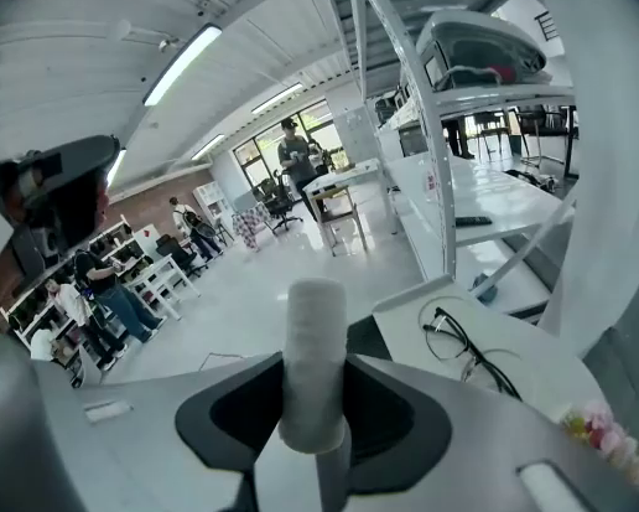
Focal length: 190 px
**Depth order question: does point (391, 273) come after the small white cylinder located at (312, 360) going away from the camera? Yes or no?**
yes

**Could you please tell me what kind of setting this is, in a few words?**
An indoor workshop or office

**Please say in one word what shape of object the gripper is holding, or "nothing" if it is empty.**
Cylinder

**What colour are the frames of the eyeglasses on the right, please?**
The eyeglass frames are black.

**How much extra distance from the camera does point (250, 107) have compared with point (399, 201)?**
~3.3 feet

**Give the depth of point (388, 293) relative to the camera.**
~4.2 feet

**Which is at a greater distance from the camera, point (195, 117) or point (410, 140)?**
point (410, 140)

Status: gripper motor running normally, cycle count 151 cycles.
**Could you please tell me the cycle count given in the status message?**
The cycle count is 151 cycles.

